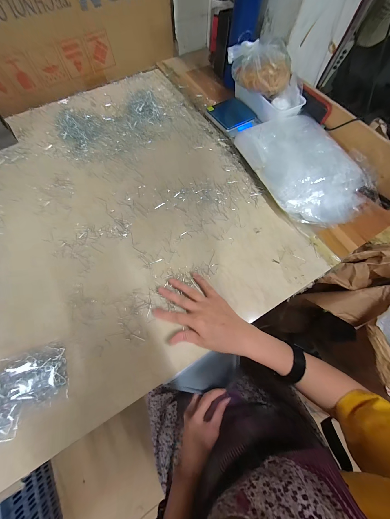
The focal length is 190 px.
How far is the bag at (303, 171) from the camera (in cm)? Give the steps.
Opposite edges: (256, 124), (349, 220)
Real size ≈ 30.5 cm
Size in the image = √((349 − 256)² + (220 − 124)²) = 134 px
Depth = focal length × real size ÷ size in the image = 190 × 30.5 ÷ 134 = 43.2 cm
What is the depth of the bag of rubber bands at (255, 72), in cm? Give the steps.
Opposite edges: (228, 62), (291, 62)
Real size ≈ 15.1 cm
Size in the image = 291 − 228 = 63 px
Depth = focal length × real size ÷ size in the image = 190 × 15.1 ÷ 63 = 45.5 cm
